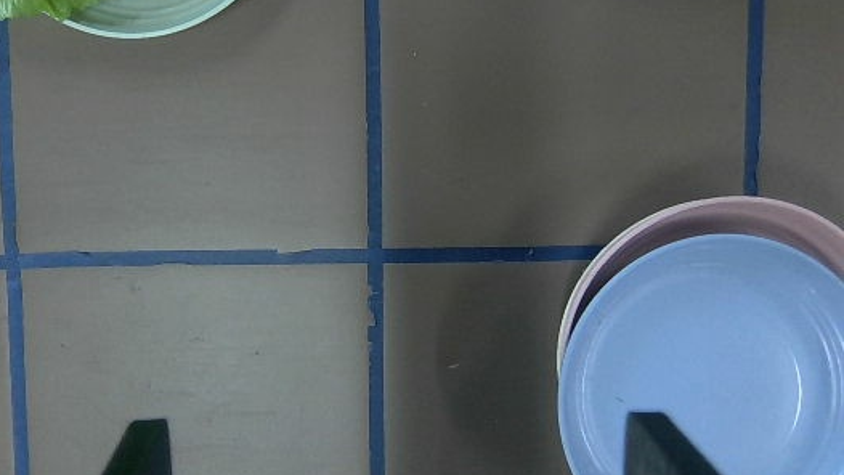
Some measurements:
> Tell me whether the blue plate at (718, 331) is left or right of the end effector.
right
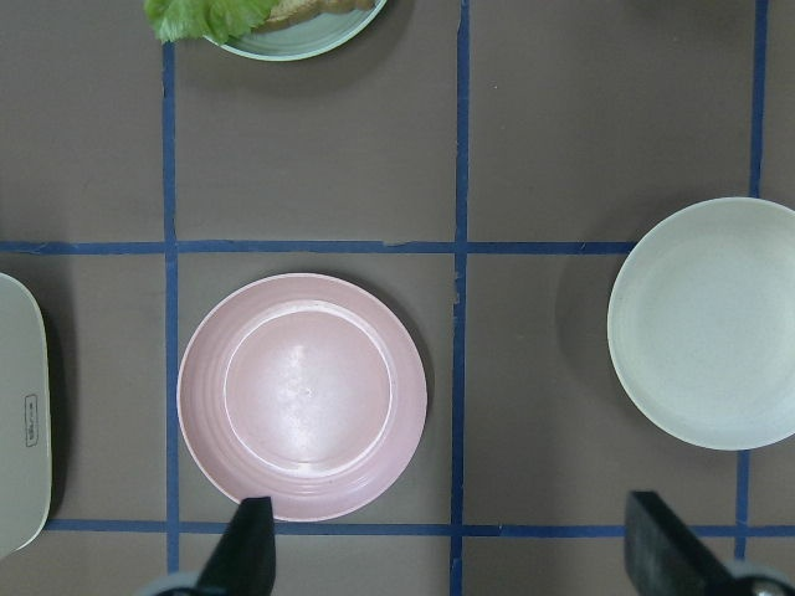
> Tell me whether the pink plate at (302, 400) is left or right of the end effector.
left
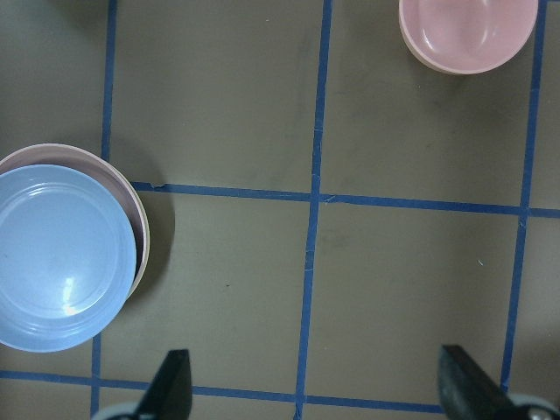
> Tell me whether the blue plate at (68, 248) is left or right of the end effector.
left
